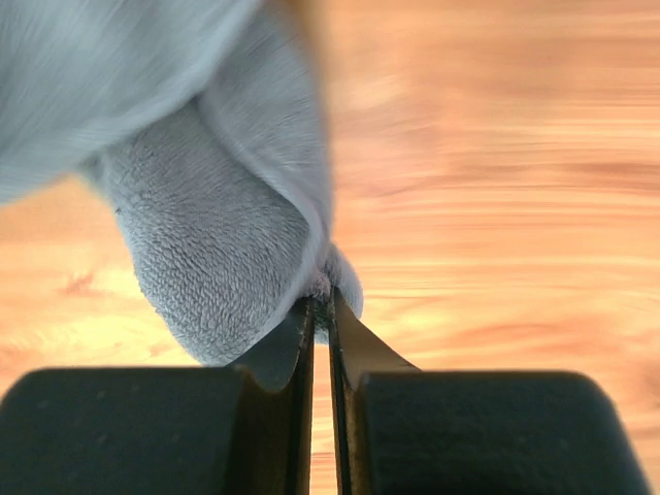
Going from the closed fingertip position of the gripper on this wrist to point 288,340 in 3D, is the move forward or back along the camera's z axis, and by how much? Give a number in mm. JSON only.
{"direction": "back", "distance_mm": 54}

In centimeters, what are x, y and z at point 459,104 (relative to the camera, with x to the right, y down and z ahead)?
(5.9, -6.2, 17.5)

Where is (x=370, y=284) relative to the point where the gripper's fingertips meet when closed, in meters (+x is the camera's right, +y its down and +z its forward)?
(0.025, 0.000, 0.062)

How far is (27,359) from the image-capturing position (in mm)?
222

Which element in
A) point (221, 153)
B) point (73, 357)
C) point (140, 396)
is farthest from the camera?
point (73, 357)

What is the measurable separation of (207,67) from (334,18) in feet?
0.181

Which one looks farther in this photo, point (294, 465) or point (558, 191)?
point (558, 191)

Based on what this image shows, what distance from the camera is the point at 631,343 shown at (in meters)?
0.237

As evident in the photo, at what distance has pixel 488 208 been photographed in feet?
0.644

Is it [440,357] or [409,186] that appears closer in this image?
[409,186]

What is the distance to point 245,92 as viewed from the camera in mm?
166

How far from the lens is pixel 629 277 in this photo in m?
0.217

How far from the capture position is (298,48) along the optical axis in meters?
0.162

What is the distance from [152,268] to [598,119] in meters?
0.205

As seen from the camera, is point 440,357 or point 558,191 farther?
point 440,357

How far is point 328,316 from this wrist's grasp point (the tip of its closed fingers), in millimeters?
28

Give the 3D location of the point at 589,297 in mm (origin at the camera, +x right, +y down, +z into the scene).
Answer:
(148, 29, 221)

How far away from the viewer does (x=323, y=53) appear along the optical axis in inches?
6.47

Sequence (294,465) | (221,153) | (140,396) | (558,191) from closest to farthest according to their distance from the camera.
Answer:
1. (140,396)
2. (294,465)
3. (221,153)
4. (558,191)

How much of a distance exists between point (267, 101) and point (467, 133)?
0.090m

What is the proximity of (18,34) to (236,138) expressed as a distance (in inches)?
3.64

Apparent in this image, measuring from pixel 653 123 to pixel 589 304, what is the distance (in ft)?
0.325

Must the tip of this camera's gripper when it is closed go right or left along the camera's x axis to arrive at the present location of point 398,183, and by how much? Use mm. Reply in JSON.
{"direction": "right", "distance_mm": 36}

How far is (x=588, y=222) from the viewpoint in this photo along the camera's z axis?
0.202 metres

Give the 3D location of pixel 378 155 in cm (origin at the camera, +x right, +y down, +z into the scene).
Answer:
(2.5, -4.2, 18.3)

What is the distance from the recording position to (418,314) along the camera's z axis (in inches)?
8.68
